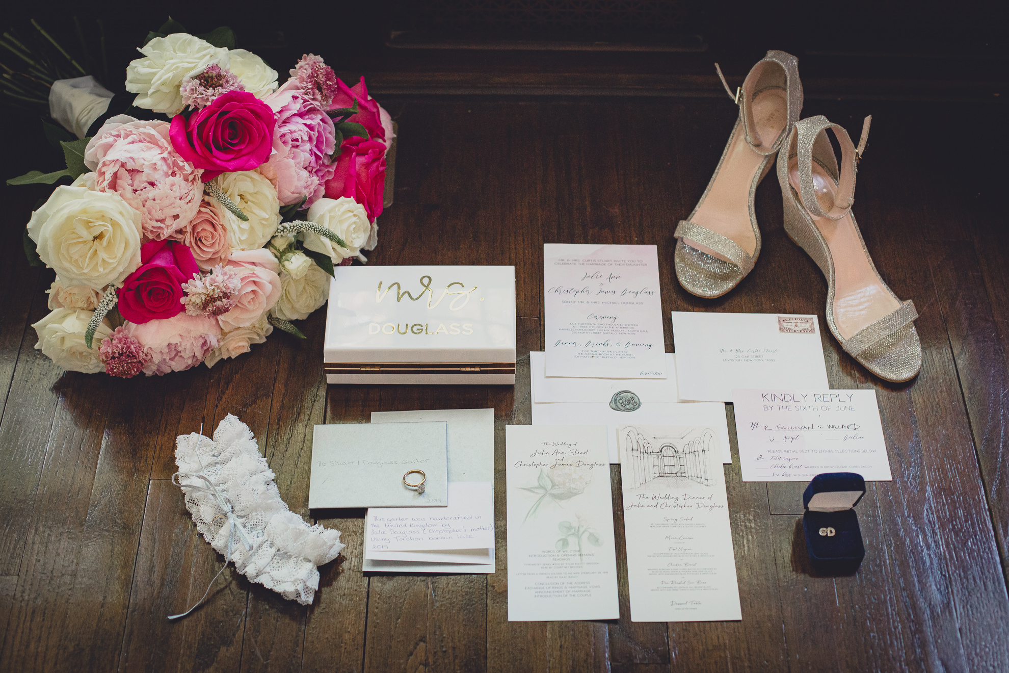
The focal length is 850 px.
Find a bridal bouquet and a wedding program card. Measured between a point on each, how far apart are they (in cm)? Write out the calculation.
Bridal bouquet: pixel (201, 207), depth ≈ 69.0 cm
Wedding program card: pixel (676, 526), depth ≈ 71.0 cm
Gap across the image ≈ 46.8 cm
Depth gap = 71.0 - 69.0 = 2.0 cm
Straight-line distance = √(gap across the image² + depth gap²) = √(46.8² + 2.0²) = 46.8 cm
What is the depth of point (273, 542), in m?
0.682
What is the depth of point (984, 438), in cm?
74.7
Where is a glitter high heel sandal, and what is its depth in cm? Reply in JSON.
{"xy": [845, 250], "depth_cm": 81.1}
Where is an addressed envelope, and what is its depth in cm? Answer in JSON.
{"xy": [747, 353], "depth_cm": 77.5}
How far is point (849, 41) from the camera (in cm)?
90.1
